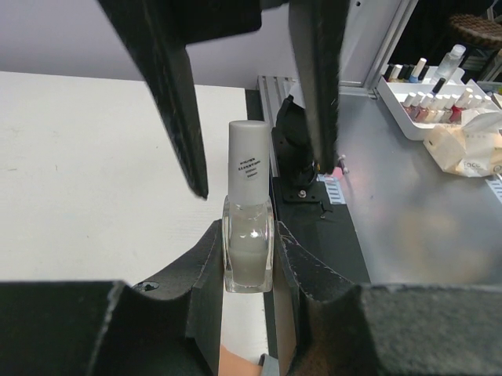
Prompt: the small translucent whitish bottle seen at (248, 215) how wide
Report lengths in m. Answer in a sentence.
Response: The real width of the small translucent whitish bottle seen at (248, 215) is roughly 0.020 m.

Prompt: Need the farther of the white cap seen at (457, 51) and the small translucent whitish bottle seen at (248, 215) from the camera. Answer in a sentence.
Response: Between the white cap seen at (457, 51) and the small translucent whitish bottle seen at (248, 215), the more distant from the lens is the white cap.

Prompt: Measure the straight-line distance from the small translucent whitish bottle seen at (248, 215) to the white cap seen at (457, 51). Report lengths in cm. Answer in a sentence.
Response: The actual distance between the small translucent whitish bottle seen at (248, 215) and the white cap seen at (457, 51) is close to 89.4 cm.

